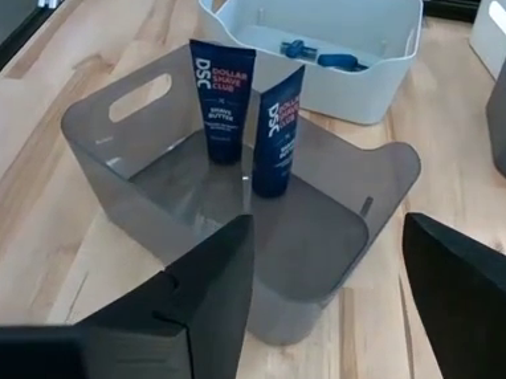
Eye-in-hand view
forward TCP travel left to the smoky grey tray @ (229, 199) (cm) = 20
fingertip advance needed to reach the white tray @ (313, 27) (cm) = 41
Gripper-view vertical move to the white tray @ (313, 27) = up
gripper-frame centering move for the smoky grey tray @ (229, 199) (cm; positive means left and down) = [6, 9]
